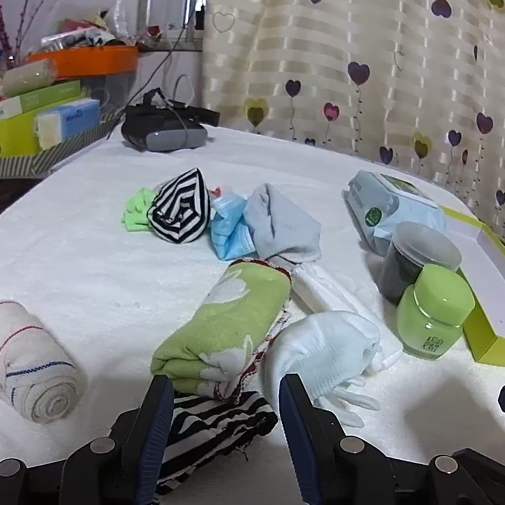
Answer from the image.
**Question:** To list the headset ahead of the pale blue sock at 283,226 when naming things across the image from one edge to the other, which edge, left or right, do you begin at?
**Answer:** left

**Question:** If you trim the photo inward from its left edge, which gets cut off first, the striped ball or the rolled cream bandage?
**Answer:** the rolled cream bandage

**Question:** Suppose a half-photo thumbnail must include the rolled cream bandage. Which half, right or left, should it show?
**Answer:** left

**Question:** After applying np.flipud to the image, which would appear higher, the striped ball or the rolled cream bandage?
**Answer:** the rolled cream bandage

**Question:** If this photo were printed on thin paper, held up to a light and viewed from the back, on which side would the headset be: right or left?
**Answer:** right

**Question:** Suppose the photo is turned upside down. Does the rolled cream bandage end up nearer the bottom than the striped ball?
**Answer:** no

